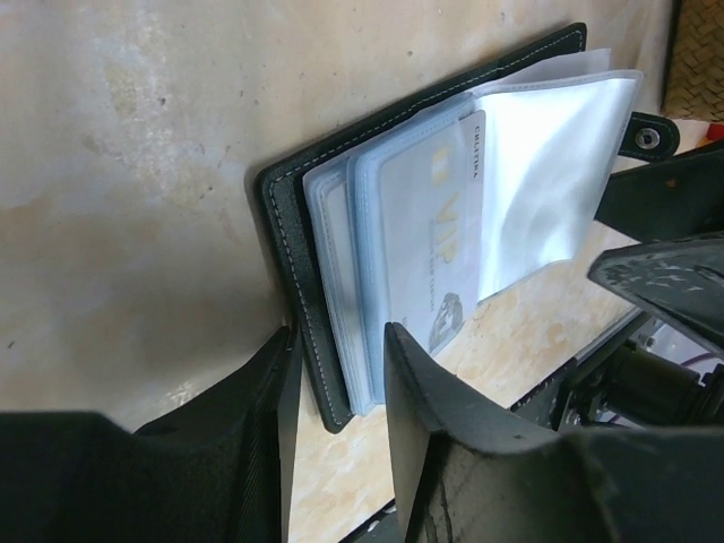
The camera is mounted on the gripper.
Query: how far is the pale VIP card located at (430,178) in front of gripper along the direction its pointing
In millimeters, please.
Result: 36 mm
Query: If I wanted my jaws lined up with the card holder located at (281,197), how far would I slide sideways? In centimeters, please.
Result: left by 1.5 cm
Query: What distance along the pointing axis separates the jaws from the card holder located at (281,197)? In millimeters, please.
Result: 12 mm
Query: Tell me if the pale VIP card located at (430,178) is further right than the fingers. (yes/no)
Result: yes
